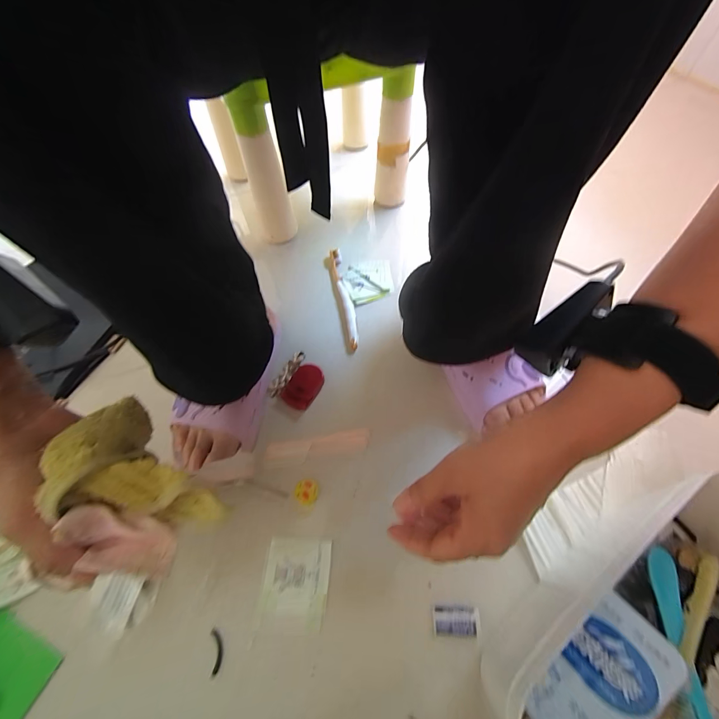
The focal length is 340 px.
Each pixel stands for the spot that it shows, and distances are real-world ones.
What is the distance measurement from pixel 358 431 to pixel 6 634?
1.195 ft

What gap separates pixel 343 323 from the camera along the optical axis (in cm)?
46.3

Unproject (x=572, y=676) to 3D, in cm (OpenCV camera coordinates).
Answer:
(14.2, 21.1, 22.3)

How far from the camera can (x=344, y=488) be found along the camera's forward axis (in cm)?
35.0

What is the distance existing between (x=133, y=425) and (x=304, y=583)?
20.6 cm

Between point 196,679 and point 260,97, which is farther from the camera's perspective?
point 260,97

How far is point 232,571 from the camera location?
12.38 inches

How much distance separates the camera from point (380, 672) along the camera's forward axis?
0.906 feet

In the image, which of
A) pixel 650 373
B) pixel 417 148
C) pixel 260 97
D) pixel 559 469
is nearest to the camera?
pixel 650 373

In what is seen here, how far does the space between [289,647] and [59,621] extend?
207mm

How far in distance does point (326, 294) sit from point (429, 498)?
1.468 ft

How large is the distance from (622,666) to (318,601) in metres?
0.223

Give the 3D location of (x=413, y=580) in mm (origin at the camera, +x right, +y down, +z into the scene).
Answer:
(50, 204, 310)

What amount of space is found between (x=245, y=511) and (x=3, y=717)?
0.760 ft

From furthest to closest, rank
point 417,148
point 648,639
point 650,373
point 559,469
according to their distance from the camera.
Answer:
1. point 417,148
2. point 648,639
3. point 559,469
4. point 650,373

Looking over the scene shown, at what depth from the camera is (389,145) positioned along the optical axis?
1.691ft

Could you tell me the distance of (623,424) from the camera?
17.5 centimetres

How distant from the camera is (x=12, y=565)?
323 millimetres

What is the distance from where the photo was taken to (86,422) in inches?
8.50

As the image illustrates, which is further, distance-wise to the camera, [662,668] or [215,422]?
[215,422]

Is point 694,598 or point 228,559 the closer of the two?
point 694,598

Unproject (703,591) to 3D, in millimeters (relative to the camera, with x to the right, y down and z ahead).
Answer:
(232, 156, 226)

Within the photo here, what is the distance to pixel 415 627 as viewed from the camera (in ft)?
0.955
